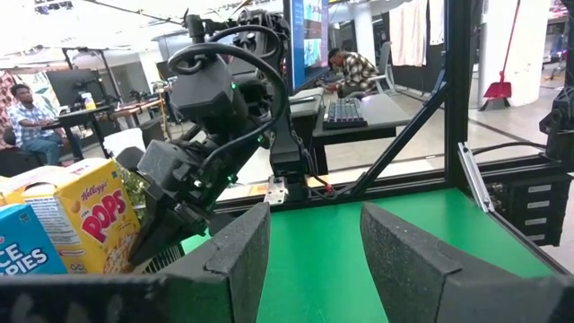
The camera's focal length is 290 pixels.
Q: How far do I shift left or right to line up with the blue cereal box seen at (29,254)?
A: Left: 20.9 centimeters.
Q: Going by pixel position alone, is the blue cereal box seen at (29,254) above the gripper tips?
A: No.
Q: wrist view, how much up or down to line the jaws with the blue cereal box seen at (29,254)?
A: Down: 8.4 centimeters.
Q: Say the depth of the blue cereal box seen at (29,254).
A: Roughly 21.9 centimeters.
